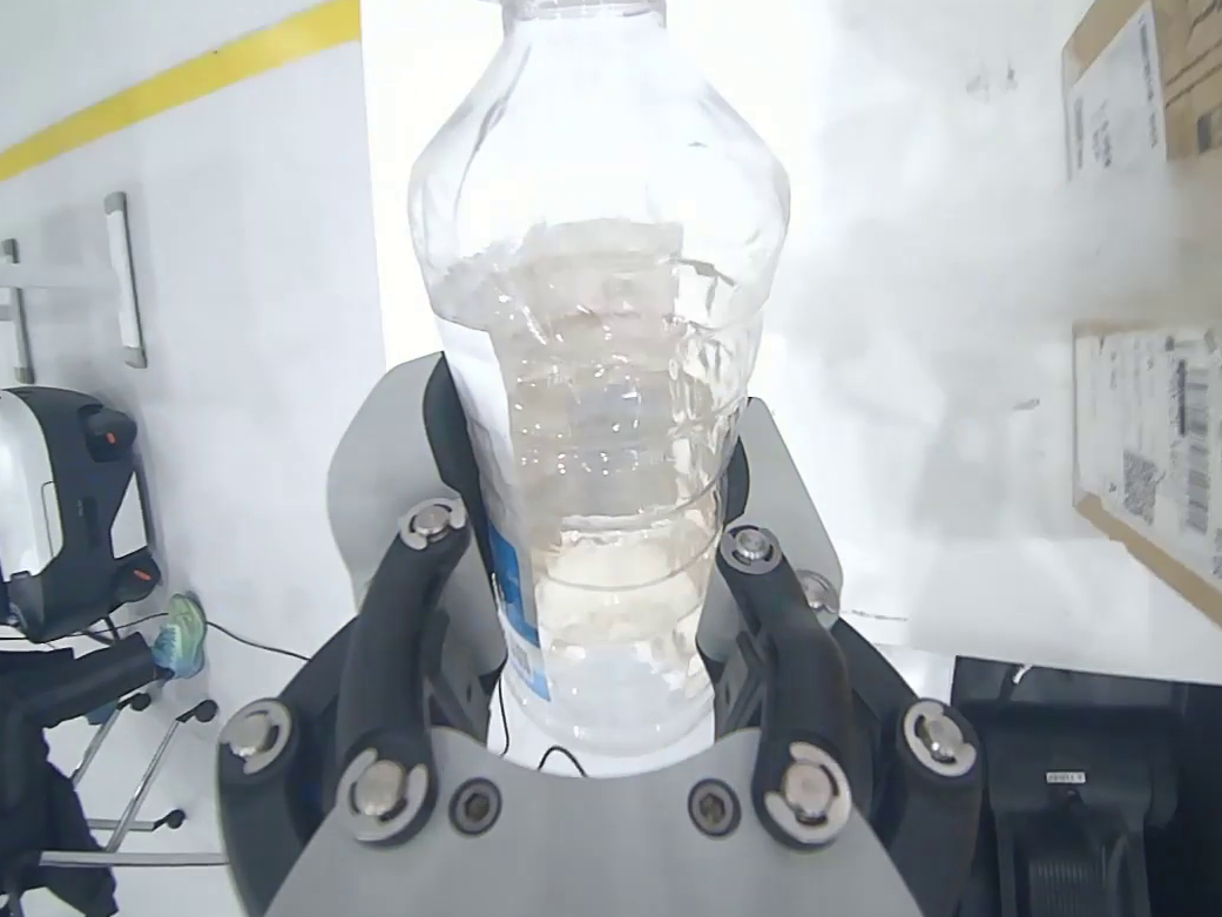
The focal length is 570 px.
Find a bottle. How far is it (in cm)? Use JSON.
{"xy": [598, 214], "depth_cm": 7.9}
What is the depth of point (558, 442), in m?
0.092
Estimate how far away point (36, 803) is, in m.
1.180
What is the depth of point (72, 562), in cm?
135.3
